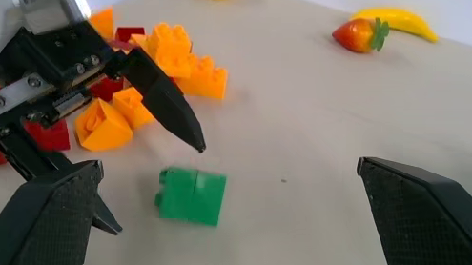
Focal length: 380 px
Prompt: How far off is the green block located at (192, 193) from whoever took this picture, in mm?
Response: approx. 225 mm

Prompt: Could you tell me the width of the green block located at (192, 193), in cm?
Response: approx. 3.7 cm

